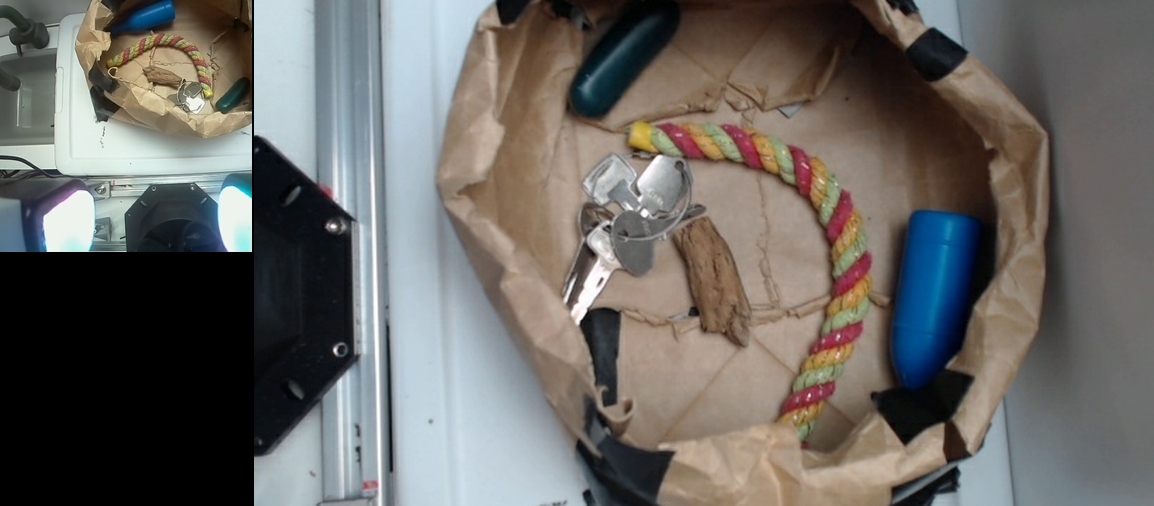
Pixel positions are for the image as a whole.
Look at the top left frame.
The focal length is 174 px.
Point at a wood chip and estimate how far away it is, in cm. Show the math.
Pixel: (162, 76)
Edge pixels: (142, 71), (181, 81)
Apparent size = sqrt((181 - 142)^2 + (81 - 71)^2) = 40 px
True size: about 6.6 cm
Depth = focal length * true size / apparent size = 174 * 6.6 / 40 = 28.7 cm
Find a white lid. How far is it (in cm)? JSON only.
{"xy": [175, 150], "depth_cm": 28.9}
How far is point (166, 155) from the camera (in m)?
0.289
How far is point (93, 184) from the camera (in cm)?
29.4
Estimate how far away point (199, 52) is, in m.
0.283
